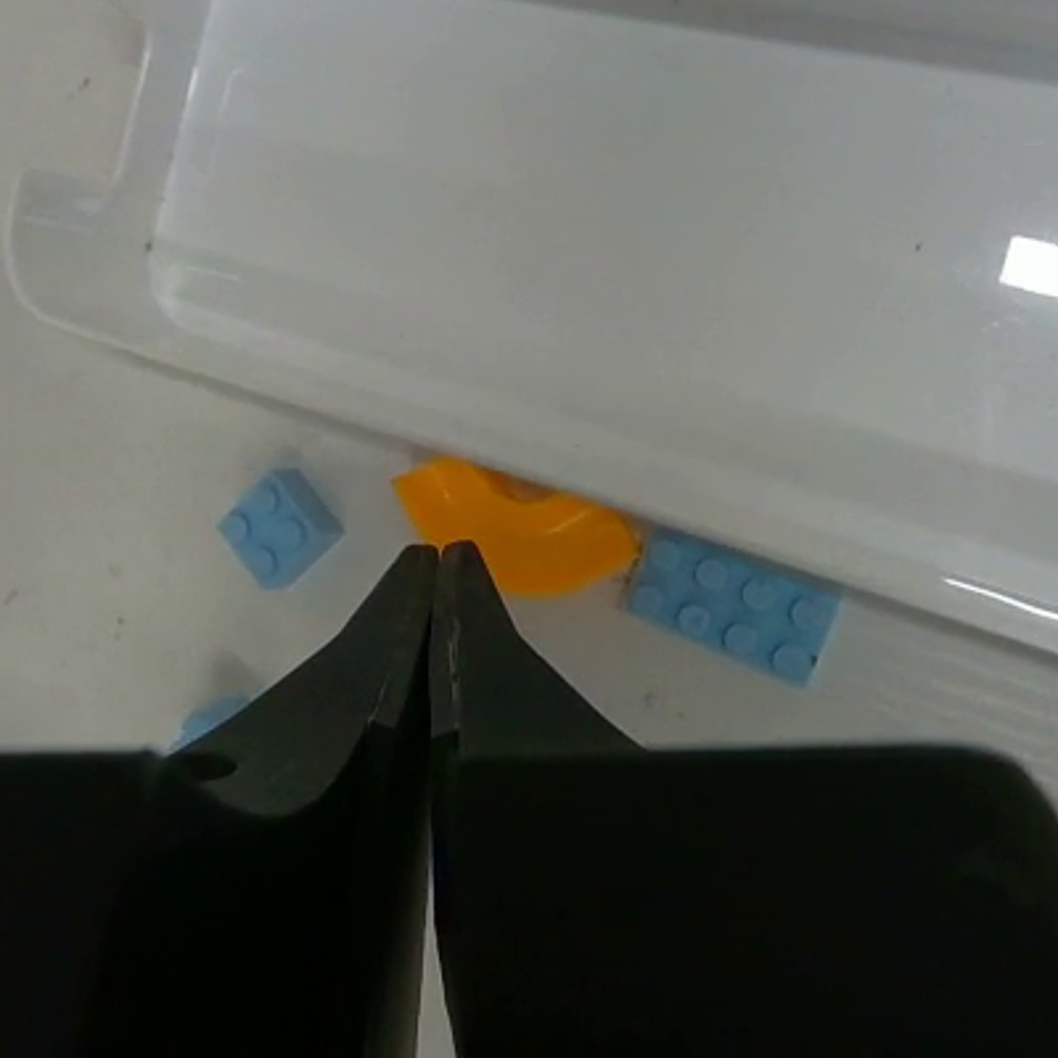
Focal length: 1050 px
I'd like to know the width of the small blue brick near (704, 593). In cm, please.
About 1.5 cm.
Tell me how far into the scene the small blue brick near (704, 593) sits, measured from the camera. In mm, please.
About 168 mm.
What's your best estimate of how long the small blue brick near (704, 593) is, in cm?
About 3.1 cm.
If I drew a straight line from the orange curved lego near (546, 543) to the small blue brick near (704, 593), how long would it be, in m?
About 0.027 m.
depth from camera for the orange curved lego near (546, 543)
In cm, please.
About 17.6 cm.
